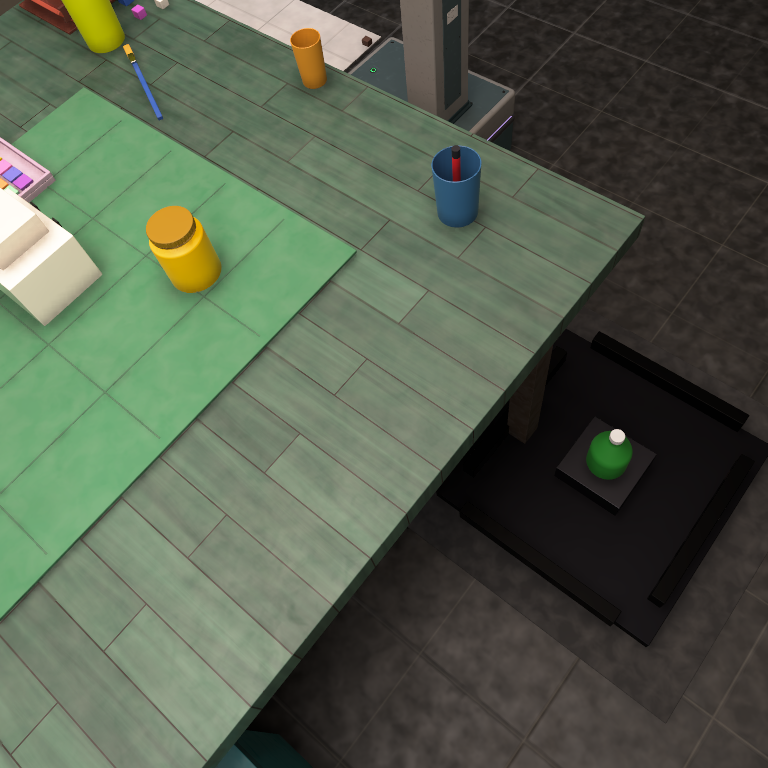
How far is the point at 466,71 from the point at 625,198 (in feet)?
2.162

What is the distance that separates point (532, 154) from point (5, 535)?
198.0 centimetres

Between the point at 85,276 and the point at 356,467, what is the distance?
672mm

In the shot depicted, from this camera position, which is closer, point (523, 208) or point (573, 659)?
point (523, 208)

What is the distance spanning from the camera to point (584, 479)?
178.8 centimetres

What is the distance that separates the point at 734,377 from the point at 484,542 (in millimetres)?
840

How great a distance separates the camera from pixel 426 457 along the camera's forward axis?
1.172 metres

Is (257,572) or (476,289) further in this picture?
(476,289)

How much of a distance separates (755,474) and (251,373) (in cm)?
131.3

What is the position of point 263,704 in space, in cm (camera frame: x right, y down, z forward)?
(-18.1, 48.0, 106.9)

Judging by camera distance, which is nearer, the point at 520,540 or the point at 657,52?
the point at 520,540

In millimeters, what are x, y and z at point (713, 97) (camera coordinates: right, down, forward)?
(1137, -989, 2462)

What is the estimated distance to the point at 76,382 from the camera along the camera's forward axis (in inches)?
51.43

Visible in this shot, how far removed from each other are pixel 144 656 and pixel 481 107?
5.947 ft

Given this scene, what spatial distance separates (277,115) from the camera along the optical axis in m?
1.589

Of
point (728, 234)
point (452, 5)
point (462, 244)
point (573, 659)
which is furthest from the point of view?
point (728, 234)

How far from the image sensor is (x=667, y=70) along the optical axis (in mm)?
2546

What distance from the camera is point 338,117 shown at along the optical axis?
5.134 feet

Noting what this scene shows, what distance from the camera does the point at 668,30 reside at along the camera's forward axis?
8.663ft

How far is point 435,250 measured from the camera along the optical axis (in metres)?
1.367

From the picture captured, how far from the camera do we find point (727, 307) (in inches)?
81.75

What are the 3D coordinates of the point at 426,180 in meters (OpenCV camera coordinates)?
(0.086, -0.414, 1.452)

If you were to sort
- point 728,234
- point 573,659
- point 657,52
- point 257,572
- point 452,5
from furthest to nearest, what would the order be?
point 657,52
point 728,234
point 452,5
point 573,659
point 257,572
